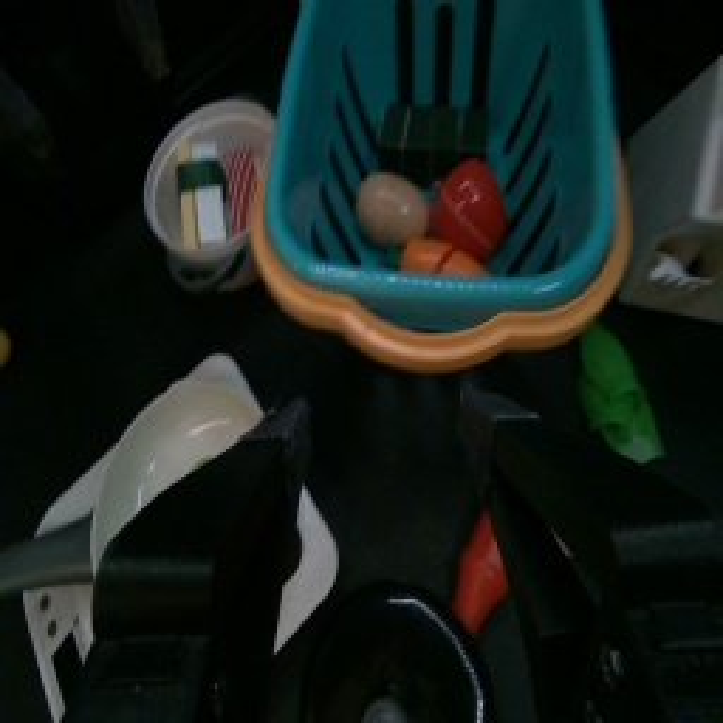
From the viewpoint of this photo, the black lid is 0.240 m away.
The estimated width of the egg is 0.051 m.
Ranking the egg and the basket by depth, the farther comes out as the egg.
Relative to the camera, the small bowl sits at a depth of 0.336 m.
